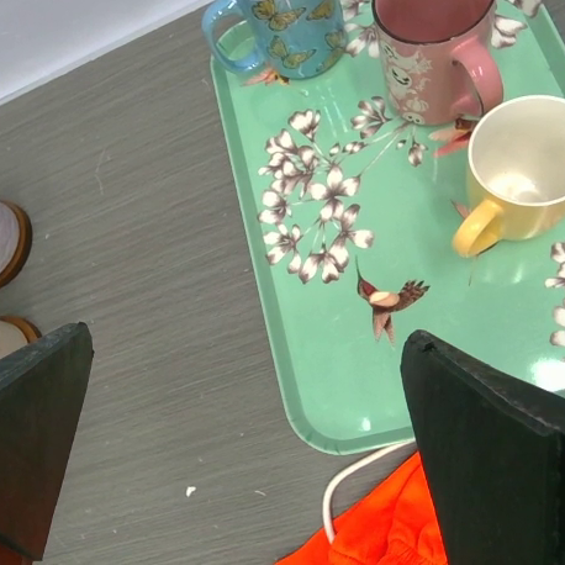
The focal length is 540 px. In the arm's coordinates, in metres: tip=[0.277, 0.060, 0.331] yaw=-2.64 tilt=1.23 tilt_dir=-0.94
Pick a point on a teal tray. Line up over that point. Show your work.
Teal tray: at (502, 312)
Where the gripper would land: (381, 416)
Error right in the picture ≈ 0.100 m
Error up in the picture ≈ 0.077 m
Picture right, in the arm's axes = (cos(yaw), sin(yaw)) = (cos(-2.64), sin(-2.64)) = (-0.877, -0.481)
Picture up, in the arm's axes = (-sin(yaw), cos(yaw)) = (0.481, -0.877)
Move = error right × picture right + error up × picture up = 0.100 × (-0.877, -0.481) + 0.077 × (0.481, -0.877) = (-0.051, -0.116) m
Target = tip + move = (0.277, 0.060) + (-0.051, -0.116) = (0.226, -0.056) m
Distance to move = √((-0.051)² + (-0.116)²) = 0.127 m
Lined up already (within 0.02 m)? 0.127 ≥ 0.02, so no
